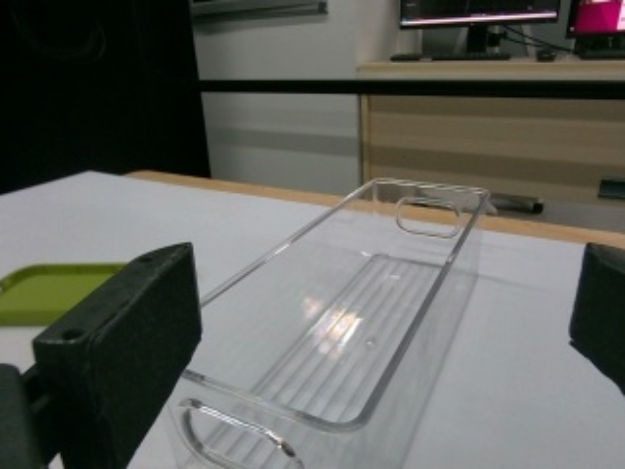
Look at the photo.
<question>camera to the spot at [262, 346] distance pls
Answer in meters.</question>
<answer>0.248 m</answer>
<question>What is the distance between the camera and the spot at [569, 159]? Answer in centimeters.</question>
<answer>125.7 cm</answer>
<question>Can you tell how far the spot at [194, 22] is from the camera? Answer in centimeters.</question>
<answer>173.5 cm</answer>
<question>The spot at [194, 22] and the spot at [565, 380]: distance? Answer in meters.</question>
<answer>1.875 m</answer>
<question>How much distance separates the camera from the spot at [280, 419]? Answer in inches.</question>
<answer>5.4 in</answer>
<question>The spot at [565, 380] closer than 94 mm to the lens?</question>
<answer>Nope</answer>
